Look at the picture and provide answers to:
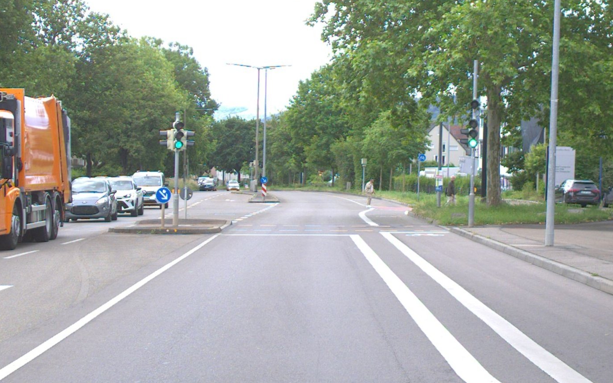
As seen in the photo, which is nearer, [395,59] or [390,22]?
[395,59]

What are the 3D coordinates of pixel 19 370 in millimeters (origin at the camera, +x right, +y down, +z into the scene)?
(-2157, 1338, 11395)

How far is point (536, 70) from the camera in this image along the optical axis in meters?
54.7

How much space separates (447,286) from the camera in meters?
20.4

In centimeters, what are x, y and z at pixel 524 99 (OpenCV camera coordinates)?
(789, -329, 5530)

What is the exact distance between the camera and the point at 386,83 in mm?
48579

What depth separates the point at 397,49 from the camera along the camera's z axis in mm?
47897

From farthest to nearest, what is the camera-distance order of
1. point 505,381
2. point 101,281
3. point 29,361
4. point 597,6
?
point 597,6 > point 101,281 > point 29,361 > point 505,381

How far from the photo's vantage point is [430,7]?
52391 mm

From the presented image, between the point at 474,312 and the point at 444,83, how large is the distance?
31430 millimetres

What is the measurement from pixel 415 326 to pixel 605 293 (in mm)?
4873

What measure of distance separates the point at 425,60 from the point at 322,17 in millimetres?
5511

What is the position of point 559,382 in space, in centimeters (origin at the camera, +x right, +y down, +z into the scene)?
(184, 138, 1110)

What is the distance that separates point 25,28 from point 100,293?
164 feet

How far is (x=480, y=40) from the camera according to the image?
45.4 meters

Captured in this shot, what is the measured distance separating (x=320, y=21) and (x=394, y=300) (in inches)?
1379

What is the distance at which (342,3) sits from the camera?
51632 mm

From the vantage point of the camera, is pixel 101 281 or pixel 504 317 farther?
pixel 101 281

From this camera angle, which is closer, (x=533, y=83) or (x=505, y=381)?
(x=505, y=381)

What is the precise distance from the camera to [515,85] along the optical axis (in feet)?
178

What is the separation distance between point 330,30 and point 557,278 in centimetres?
3059

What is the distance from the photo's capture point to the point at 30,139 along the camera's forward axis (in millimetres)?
31647

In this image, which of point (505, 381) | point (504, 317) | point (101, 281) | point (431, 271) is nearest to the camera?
point (505, 381)
